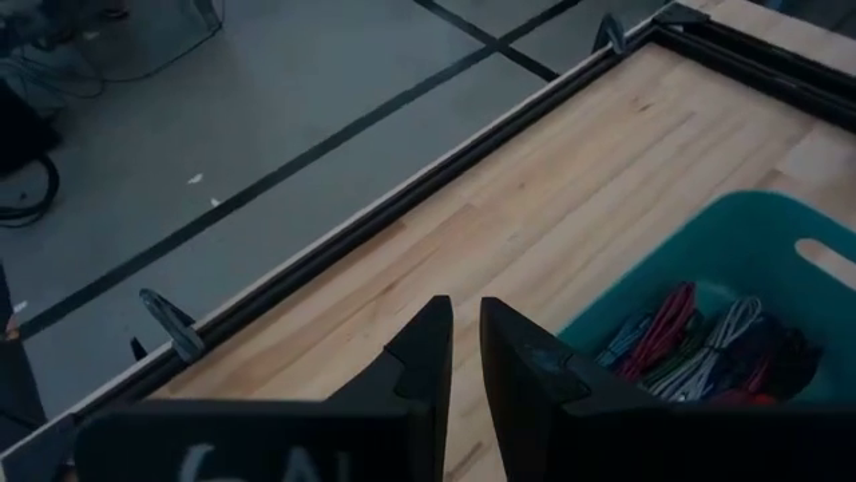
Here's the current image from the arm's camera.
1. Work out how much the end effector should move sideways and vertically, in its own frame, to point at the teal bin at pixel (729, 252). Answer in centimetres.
Aligning the claw with the teal bin at pixel (729, 252) in gripper coordinates takes 27.4 centimetres to the right and 9.1 centimetres down.
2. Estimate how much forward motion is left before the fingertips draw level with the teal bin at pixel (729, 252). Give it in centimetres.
The teal bin at pixel (729, 252) is 28.7 centimetres ahead.
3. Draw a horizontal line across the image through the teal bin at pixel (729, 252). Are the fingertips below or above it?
In the image, the fingertips are below the teal bin at pixel (729, 252).
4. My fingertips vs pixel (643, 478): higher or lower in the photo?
In the photo, the fingertips appear higher than pixel (643, 478).
